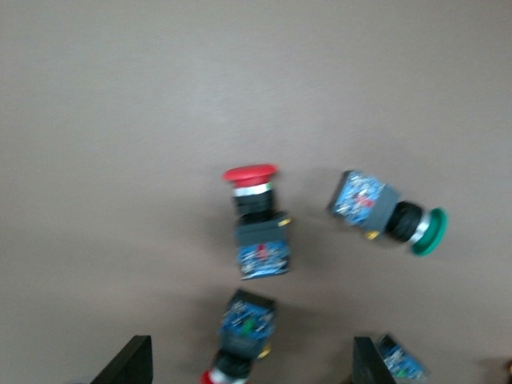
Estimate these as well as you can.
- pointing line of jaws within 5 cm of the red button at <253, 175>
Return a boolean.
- False
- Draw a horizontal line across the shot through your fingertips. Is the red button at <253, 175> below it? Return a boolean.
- False.
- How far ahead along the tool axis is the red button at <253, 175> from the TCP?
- 0.08 m ahead.
